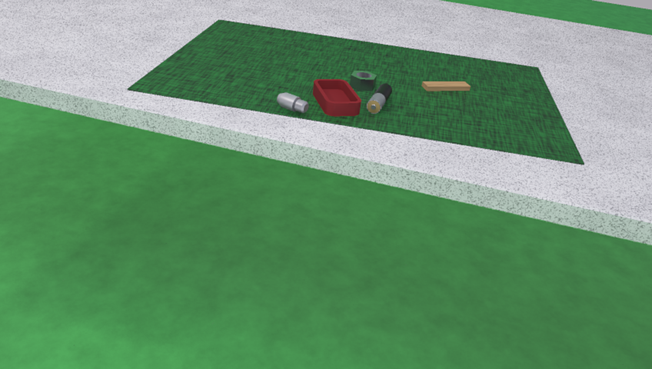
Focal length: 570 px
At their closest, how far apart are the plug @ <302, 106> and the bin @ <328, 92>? 21 mm.
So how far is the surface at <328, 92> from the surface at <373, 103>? 70 mm.
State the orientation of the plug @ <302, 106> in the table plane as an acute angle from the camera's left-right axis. 34 deg.
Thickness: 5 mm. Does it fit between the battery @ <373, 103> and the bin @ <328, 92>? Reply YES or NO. YES.
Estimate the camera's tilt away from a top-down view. 59 deg.
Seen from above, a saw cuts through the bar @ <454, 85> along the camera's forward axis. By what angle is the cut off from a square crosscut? 15 deg.
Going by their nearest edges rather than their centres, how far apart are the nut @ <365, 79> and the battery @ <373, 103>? 13 mm.
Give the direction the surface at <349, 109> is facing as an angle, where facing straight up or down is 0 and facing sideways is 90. 90 deg.
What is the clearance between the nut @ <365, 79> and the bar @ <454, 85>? 72 mm.
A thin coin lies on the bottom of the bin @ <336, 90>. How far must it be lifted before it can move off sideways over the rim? 12 mm.
